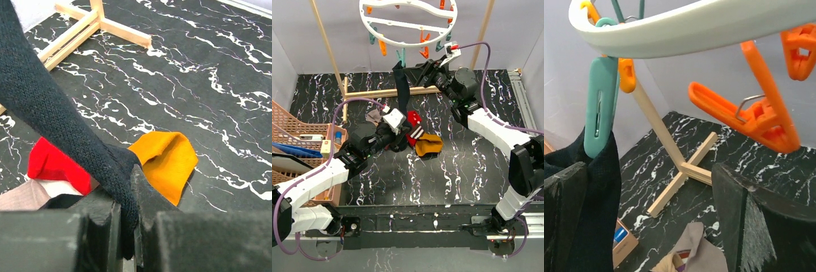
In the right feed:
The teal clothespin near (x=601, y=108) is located 4.5 cm from the end effector's fingertips.
